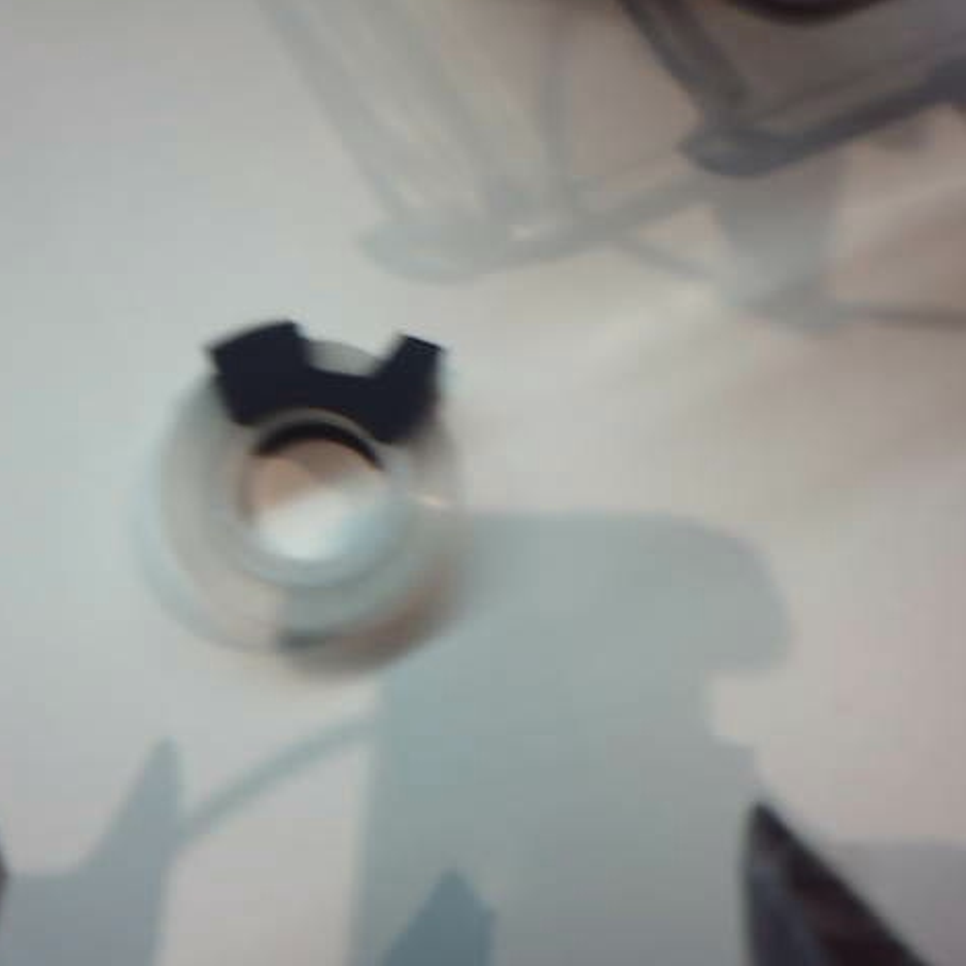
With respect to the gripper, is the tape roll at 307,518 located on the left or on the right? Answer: left
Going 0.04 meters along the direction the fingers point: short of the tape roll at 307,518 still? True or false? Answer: true
